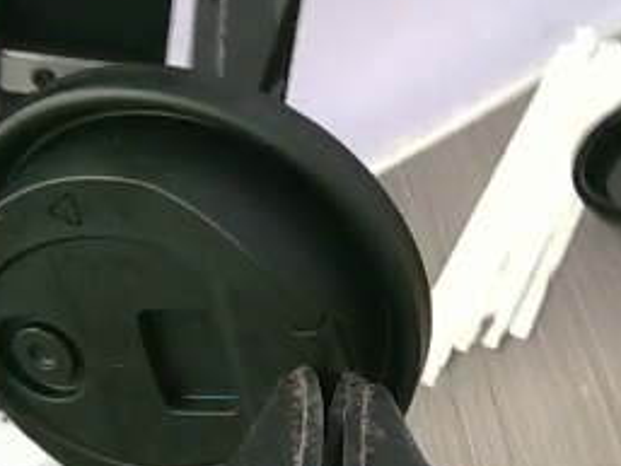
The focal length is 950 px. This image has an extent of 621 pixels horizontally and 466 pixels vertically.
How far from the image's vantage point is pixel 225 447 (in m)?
0.163

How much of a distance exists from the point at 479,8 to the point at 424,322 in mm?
638

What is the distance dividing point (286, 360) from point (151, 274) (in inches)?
0.99

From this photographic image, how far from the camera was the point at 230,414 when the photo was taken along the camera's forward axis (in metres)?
0.158

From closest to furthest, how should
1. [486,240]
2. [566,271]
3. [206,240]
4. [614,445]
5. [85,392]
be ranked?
1. [206,240]
2. [85,392]
3. [614,445]
4. [566,271]
5. [486,240]

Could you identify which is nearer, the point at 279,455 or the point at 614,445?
the point at 279,455

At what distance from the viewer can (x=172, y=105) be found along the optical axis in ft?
0.482

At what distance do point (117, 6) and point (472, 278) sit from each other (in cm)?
45.4

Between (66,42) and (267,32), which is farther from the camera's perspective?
(66,42)

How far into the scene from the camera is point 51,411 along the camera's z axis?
0.561 ft

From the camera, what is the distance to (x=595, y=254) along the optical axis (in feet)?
1.972

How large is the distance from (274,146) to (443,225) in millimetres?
561

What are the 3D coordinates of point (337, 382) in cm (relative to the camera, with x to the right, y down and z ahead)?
(0.4, 2.3, 14.6)

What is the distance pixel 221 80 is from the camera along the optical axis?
15.2 centimetres

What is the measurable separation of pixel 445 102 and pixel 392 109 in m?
0.048

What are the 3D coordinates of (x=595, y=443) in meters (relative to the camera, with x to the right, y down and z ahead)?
(0.163, 0.120, 0.526)

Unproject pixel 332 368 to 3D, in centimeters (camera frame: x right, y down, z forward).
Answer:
(0.3, 2.1, 14.6)

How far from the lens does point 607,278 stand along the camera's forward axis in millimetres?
585

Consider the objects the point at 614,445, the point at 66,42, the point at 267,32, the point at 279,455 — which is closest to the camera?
the point at 279,455

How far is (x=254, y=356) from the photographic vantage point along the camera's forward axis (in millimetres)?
150

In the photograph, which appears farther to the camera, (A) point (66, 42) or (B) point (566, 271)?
(B) point (566, 271)

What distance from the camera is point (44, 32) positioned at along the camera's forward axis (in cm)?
22.4

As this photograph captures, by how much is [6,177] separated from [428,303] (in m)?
0.074
